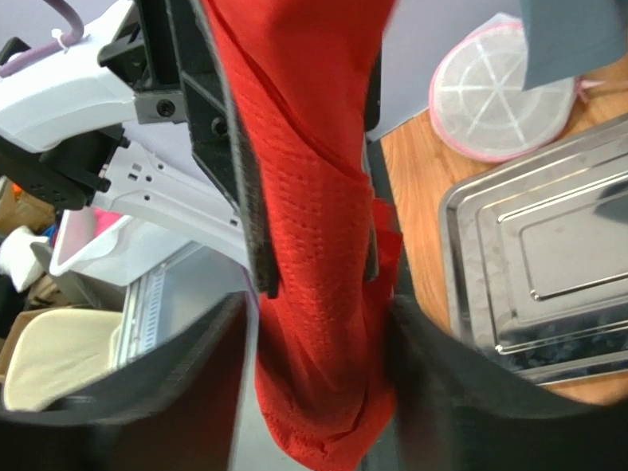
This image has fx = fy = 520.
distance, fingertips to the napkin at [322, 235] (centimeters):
6.6
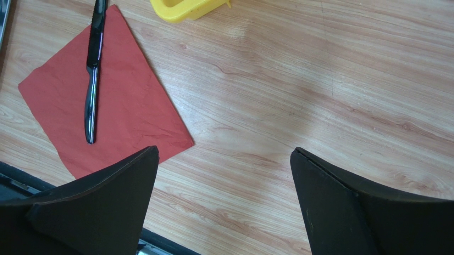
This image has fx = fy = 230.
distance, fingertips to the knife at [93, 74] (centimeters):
24.2
